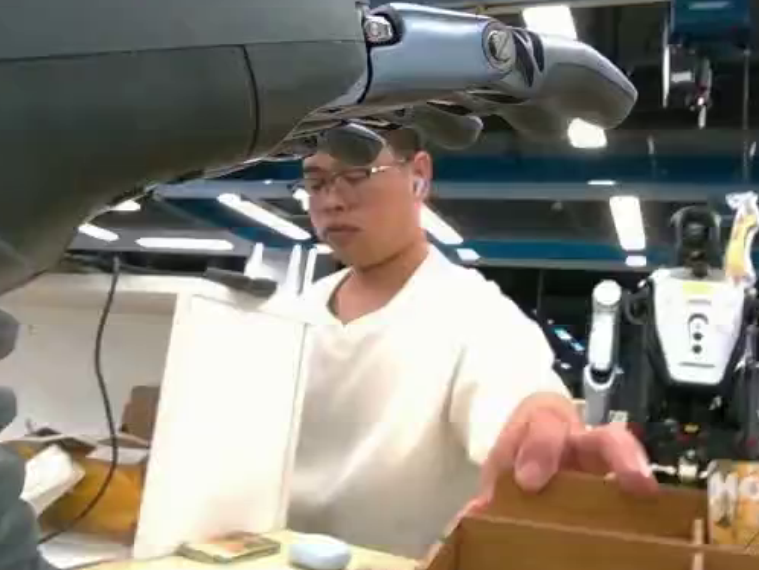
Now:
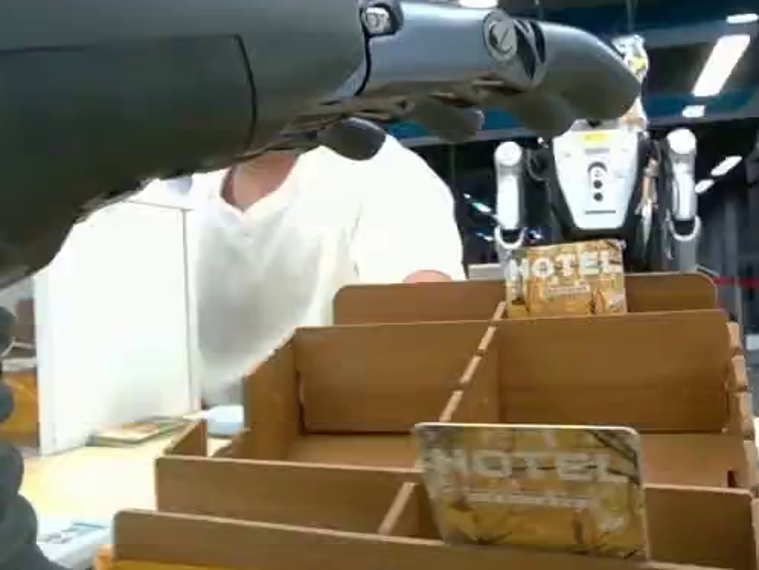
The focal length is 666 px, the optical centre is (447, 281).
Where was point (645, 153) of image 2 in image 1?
[750, 311]
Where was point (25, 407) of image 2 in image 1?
[126, 503]
